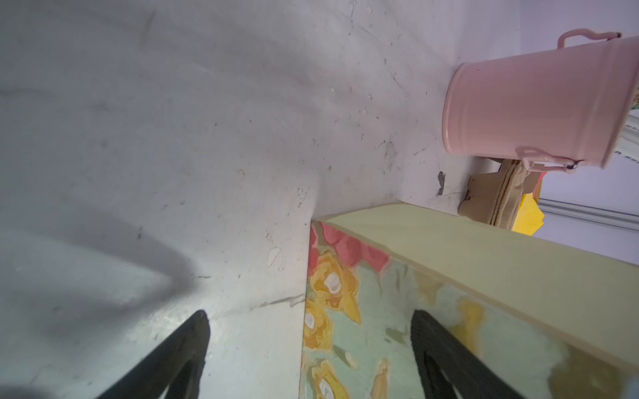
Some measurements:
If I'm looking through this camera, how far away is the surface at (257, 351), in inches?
5.5
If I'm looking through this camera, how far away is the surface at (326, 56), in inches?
4.9
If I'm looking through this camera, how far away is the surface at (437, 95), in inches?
8.5
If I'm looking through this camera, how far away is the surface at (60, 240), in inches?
2.9
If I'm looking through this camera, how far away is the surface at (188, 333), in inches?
3.1
